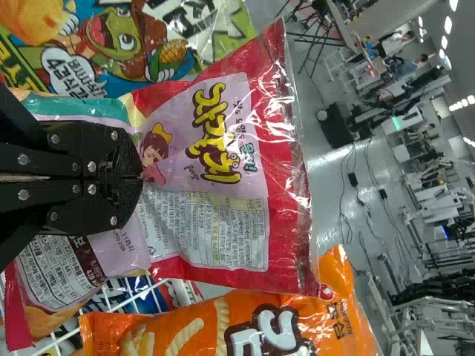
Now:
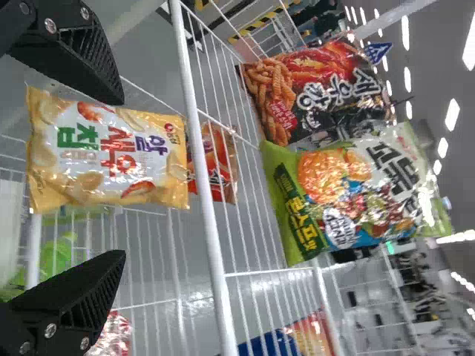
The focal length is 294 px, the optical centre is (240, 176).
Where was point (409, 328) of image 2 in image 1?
[414, 196]
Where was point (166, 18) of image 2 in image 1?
out of view
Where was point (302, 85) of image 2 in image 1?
out of view
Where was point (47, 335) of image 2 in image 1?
on the gripper
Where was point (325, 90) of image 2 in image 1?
out of view
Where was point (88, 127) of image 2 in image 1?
out of view
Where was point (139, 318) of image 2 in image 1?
out of view
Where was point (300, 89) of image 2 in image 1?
out of view
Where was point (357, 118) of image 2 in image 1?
out of view
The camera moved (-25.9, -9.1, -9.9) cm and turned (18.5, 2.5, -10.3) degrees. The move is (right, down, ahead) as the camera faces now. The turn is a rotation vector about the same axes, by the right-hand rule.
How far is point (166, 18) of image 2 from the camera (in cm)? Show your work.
Match in image 1: out of view, so can't triangulate
Depth ≈ 247.3 cm
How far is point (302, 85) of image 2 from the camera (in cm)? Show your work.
Match in image 1: out of view, so can't triangulate
Depth ≈ 42.3 cm
